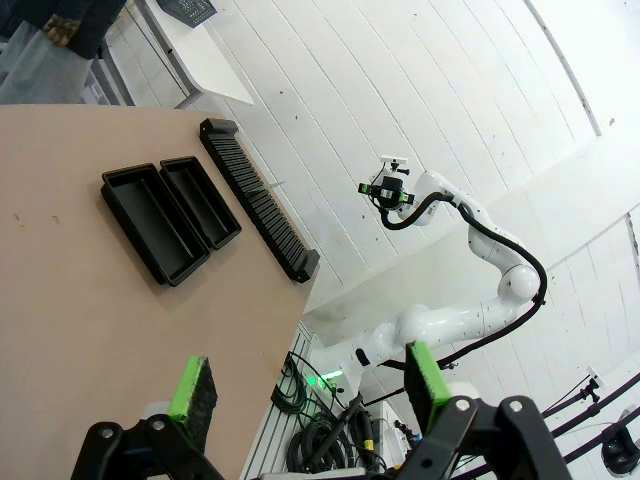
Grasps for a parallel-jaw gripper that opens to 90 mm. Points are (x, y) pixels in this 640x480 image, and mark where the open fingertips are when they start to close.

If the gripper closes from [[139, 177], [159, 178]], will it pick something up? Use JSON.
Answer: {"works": false, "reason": "finger_hits_object"}

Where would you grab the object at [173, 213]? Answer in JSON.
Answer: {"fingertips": [[128, 164], [137, 189]]}

